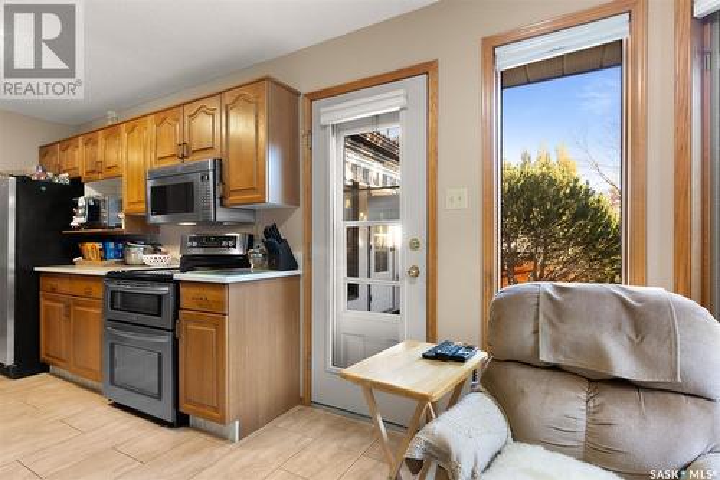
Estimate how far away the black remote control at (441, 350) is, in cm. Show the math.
Edges: (422, 357), (461, 344)
Physical size across the line of sight ≈ 18.3 cm
Size in pixels = √((461 - 422)² + (357 - 344)²) = 41 px
Focal length ≈ 350 px
Depth = focal length · physical size / size in pixels = 350 · 18.3 / 41 = 156.2 cm
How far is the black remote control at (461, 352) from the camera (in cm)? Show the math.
Edges: (449, 359), (477, 348)
Physical size across the line of sight ≈ 12.8 cm
Size in pixels = √((477 - 449)² + (359 - 348)²) = 30 px
Depth = focal length · physical size / size in pixels = 350 · 12.8 / 30 = 149.3 cm
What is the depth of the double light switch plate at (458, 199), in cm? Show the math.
Edges: (445, 198), (468, 198)
Physical size across the line of sight ≈ 12.9 cm
Size in pixels = 468 - 445 = 23 px
Depth = focal length · physical size / size in pixels = 350 · 12.9 / 23 = 196.3 cm
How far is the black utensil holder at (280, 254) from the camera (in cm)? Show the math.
Edges: (263, 240), (297, 268)
Physical size across the line of sight ≈ 30.7 cm
Size in pixels = √((297 - 263)² + (268 - 240)²) = 44 px
Depth = focal length · physical size / size in pixels = 350 · 30.7 / 44 = 244.2 cm
